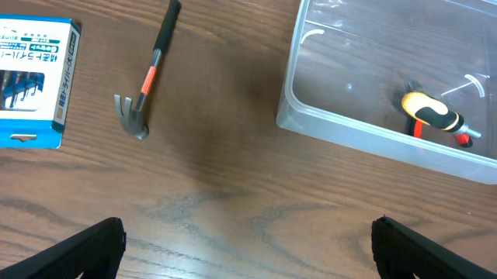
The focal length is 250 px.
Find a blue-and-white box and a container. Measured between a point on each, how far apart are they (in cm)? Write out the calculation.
Blue-and-white box: pixel (39, 39), depth ≈ 27.8 cm
Container: pixel (371, 45), depth ≈ 35.3 cm
Gap in the image plane ≈ 40.7 cm
Depth gap = 35.3 - 27.8 = 7.5 cm
Straight-line distance = √(gap in the image plane² + depth gap²) = √(40.7² + 7.5²) = 41.4 cm
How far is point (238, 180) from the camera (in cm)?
29.0
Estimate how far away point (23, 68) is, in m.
0.268
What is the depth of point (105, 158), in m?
0.279
